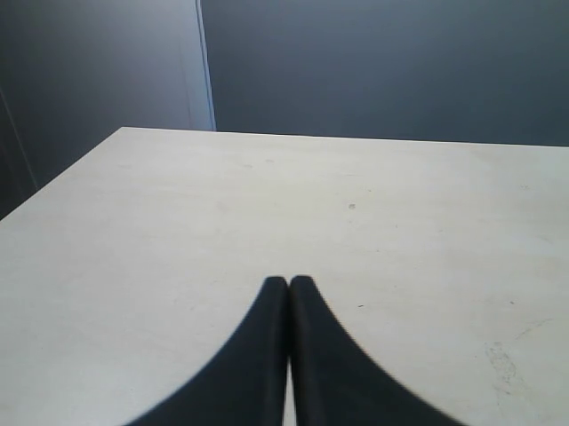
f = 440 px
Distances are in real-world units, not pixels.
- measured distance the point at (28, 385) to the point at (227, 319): 154 mm
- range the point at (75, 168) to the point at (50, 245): 199 mm
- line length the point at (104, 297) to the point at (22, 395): 106 mm
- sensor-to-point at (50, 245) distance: 484 mm
